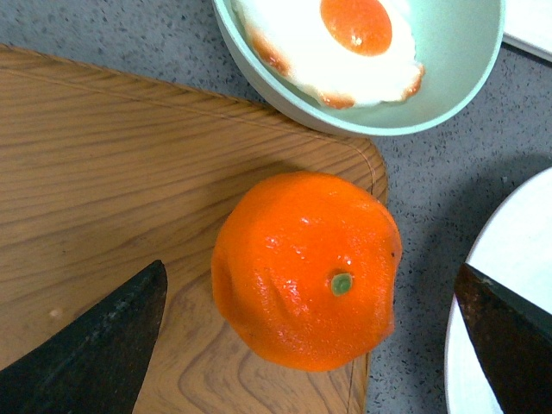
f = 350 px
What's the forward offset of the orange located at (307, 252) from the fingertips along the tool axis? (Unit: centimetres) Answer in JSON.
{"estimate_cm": 0.8}
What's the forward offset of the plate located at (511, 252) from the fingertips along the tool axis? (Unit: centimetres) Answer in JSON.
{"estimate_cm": 7.1}
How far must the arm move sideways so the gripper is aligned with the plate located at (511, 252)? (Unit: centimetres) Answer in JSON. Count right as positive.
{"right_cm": 11.8}
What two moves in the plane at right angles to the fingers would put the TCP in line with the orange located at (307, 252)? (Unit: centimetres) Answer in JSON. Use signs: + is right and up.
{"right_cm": 0.0, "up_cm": 0.2}
